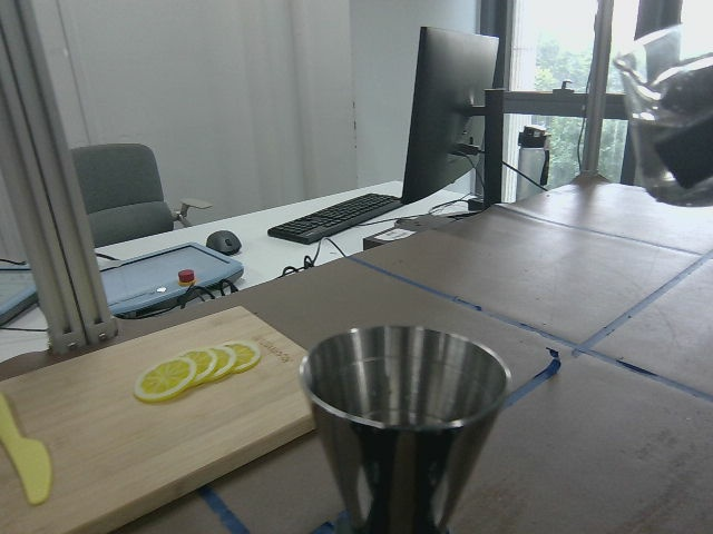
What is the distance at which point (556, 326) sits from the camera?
609 mm

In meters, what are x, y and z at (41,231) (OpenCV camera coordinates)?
(-0.319, -0.039, 0.524)

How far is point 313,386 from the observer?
0.124 m

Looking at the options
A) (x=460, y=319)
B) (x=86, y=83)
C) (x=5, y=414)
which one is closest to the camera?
(x=5, y=414)

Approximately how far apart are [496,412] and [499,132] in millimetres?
1160

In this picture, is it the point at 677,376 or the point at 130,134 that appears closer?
the point at 677,376

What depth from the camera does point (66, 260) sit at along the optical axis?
546mm

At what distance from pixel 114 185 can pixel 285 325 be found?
173.0 cm

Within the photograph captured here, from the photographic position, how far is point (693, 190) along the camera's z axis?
19.8cm

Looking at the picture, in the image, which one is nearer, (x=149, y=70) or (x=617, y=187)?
(x=617, y=187)

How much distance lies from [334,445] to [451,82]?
1.024 m

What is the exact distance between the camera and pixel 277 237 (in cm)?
127.8

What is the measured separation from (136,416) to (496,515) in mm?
300

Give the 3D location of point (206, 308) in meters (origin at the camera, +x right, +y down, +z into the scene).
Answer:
(-0.196, 0.051, 0.676)

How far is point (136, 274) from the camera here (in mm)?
1002

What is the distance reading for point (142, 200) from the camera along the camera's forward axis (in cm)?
215.3

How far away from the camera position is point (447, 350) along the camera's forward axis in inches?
5.55

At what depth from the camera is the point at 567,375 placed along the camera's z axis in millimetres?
516

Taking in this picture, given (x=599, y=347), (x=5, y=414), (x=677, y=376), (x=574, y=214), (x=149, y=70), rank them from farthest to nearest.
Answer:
1. (x=149, y=70)
2. (x=574, y=214)
3. (x=599, y=347)
4. (x=677, y=376)
5. (x=5, y=414)

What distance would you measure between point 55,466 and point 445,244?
661 mm

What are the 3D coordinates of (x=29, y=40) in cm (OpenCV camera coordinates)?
(-30.4, -21.3, 47.7)

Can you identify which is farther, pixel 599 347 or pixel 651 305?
pixel 651 305

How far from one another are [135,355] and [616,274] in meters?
0.648
